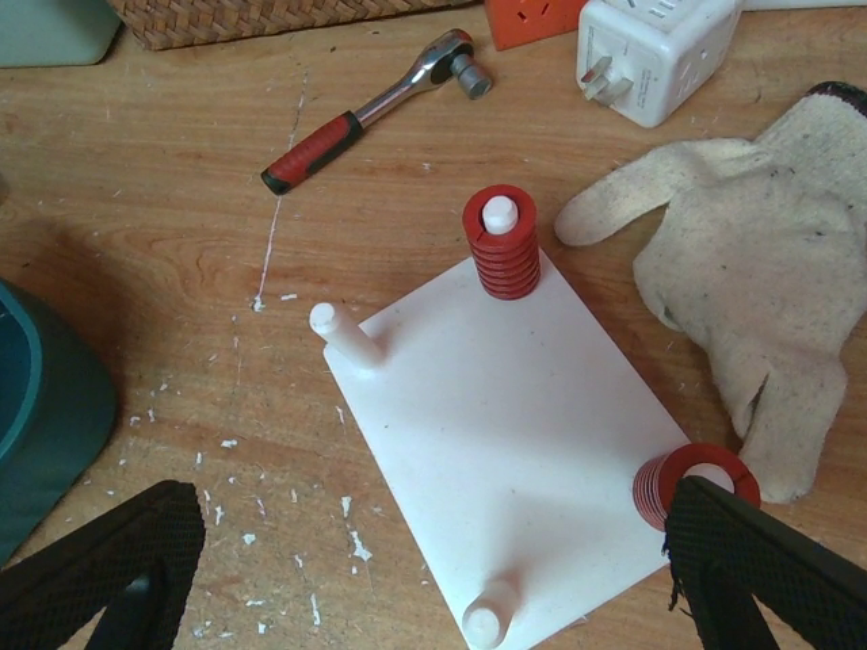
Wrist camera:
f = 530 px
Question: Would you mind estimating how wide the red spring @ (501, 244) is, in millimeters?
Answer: 27 millimeters

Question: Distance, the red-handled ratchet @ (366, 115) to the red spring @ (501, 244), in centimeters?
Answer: 15.5 centimeters

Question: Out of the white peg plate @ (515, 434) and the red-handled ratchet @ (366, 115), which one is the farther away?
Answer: The red-handled ratchet

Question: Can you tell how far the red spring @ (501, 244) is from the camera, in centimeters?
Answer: 21.0 centimeters

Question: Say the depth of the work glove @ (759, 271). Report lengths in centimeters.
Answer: 22.2 centimeters

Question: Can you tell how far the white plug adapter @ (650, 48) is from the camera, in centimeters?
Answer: 24.2 centimeters

